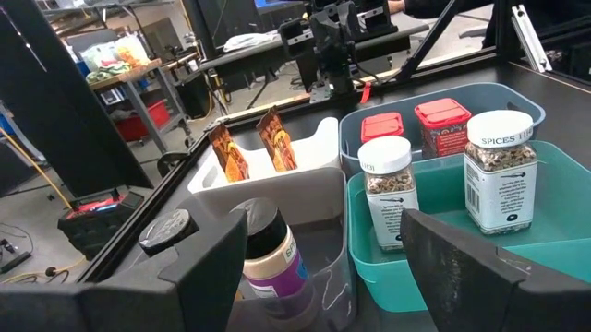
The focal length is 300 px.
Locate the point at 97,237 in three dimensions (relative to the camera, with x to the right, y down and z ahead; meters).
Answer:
(-1.265, 0.435, 1.867)

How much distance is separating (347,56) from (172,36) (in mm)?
5465

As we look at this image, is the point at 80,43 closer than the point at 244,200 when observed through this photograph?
No

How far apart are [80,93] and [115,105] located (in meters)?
0.774

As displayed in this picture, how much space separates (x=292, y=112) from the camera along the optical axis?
0.746 m

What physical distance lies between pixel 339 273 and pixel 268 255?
0.175 ft

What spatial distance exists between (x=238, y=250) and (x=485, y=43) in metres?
0.829

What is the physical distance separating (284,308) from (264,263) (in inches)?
1.98

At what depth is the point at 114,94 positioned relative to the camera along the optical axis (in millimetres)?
3071

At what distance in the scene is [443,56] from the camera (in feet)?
2.469

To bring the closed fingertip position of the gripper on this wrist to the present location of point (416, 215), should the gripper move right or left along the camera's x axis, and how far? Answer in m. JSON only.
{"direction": "right", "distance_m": 0.029}

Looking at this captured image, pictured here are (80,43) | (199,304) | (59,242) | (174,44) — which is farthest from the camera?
(174,44)

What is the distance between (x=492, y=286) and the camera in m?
0.063

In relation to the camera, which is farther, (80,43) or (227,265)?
(80,43)

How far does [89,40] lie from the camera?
3236 millimetres

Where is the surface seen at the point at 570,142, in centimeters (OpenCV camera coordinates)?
(33.2, -3.2, 36.1)

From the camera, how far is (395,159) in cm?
24.2

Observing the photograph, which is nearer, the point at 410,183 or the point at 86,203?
the point at 410,183

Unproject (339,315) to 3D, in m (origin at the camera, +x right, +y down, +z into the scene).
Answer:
(0.034, 0.121, 0.244)

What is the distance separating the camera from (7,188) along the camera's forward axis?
12.938 feet

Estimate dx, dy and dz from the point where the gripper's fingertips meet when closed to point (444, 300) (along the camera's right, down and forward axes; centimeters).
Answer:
(2.9, 1.6, -3.0)

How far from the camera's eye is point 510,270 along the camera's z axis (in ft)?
0.204

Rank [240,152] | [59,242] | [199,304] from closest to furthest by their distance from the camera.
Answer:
1. [199,304]
2. [240,152]
3. [59,242]

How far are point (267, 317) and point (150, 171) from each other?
326.3 centimetres

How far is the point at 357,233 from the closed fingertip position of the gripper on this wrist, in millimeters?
183

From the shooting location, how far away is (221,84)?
118.7cm

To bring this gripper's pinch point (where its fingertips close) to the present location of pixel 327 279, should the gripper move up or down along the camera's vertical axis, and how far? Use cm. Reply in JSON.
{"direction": "down", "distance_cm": 6.2}
